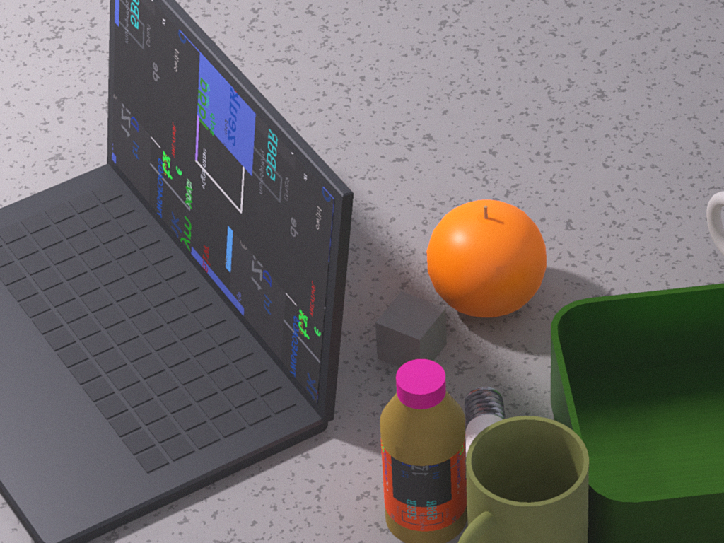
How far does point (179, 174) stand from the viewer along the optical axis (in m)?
1.948

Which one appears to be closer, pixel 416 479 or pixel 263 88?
pixel 416 479

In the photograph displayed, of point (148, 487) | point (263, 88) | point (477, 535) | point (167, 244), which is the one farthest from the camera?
point (263, 88)

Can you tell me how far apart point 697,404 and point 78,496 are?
409 millimetres

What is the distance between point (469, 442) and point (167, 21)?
350 mm

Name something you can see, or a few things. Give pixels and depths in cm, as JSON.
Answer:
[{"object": "bottle", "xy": [423, 457], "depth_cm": 173.7}]

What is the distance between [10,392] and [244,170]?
8.58 inches

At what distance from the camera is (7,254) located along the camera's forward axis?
198.9 centimetres

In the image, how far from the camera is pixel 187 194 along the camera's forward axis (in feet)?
6.388

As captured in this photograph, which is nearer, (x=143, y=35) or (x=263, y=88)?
(x=143, y=35)

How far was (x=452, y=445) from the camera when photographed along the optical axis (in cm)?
174.0

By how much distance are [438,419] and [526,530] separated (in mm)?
89

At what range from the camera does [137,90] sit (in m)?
1.970

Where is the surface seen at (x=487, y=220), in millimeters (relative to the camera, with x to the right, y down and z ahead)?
(84, -34, 1901)

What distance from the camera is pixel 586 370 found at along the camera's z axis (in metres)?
1.897

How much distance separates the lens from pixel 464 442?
5.760 ft

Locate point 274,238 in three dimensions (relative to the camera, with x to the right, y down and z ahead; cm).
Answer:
(-5.7, -2.1, 184.4)

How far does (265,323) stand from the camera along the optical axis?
189.5 centimetres
